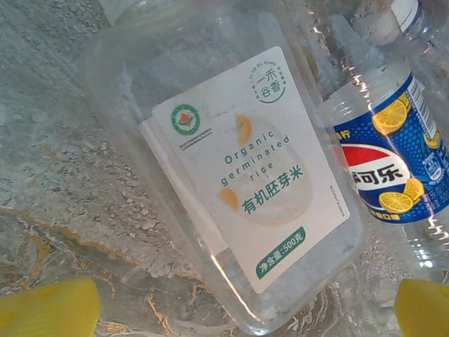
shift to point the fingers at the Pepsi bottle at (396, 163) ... 8.0 cm to the right / 1.2 cm up
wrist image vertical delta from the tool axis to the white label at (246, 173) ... 2.1 cm up
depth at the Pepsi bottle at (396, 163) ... 16.0 cm
